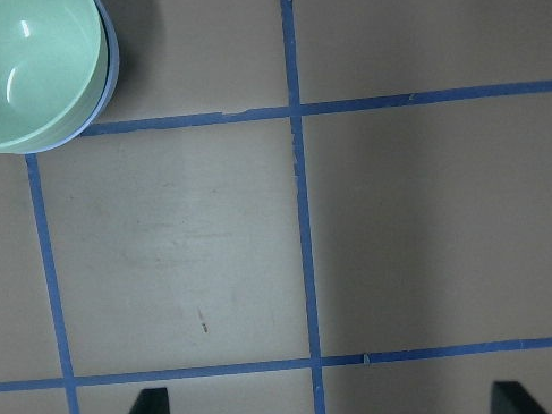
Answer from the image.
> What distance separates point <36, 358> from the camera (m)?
0.514 meters
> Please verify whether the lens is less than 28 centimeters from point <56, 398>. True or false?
false
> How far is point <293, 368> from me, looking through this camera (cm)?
50.8 centimeters
